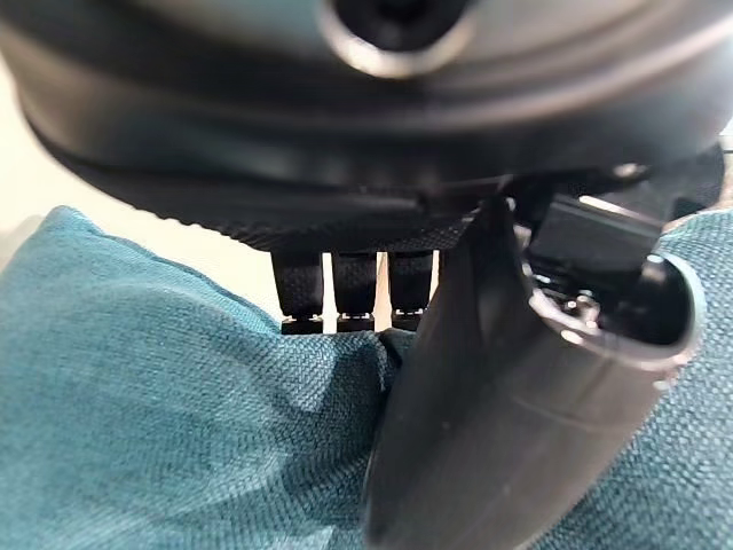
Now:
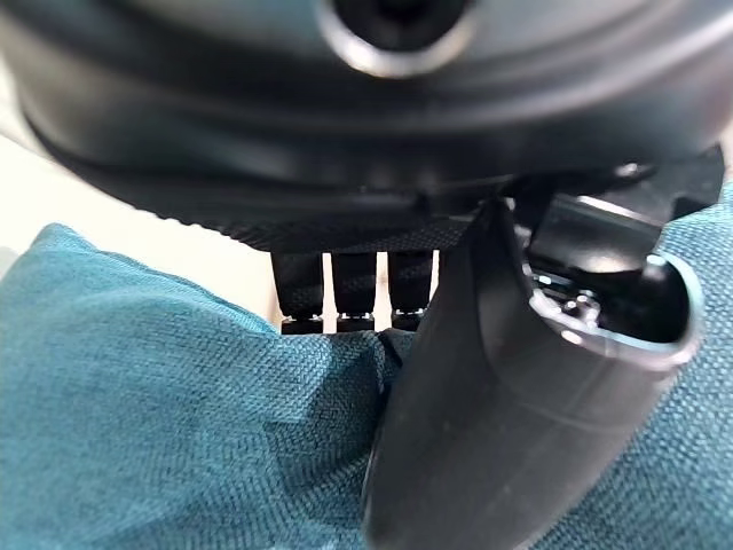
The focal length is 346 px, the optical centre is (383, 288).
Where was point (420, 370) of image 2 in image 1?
on the gripper
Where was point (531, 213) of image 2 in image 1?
on the gripper
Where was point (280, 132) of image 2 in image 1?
on the gripper
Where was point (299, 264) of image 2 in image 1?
on the gripper
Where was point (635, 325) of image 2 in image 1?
on the gripper
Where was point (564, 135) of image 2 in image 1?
on the gripper
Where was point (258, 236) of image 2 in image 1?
on the gripper
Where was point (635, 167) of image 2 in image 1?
on the gripper
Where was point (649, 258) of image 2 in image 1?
on the gripper
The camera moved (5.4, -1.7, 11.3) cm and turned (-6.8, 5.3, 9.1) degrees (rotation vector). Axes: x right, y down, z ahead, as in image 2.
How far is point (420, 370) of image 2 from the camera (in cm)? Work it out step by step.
In image 1: it moves with the camera, so can't triangulate
Depth ≈ 7.9 cm
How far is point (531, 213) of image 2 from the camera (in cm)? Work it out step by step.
In image 1: it moves with the camera, so can't triangulate
Depth ≈ 6.3 cm
